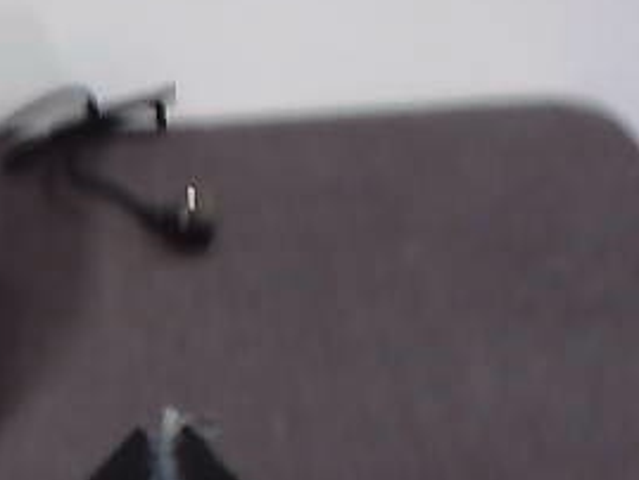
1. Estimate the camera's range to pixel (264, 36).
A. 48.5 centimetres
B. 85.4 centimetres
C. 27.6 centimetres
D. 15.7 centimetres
B.
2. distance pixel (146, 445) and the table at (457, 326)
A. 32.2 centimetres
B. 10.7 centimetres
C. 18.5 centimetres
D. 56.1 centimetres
D.
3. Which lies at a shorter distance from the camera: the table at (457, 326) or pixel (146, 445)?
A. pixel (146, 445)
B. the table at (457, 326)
A.
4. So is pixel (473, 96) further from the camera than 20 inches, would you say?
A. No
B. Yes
B.
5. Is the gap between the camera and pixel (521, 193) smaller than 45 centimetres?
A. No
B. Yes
A.
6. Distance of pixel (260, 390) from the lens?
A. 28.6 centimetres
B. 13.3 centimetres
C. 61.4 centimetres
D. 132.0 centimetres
C.
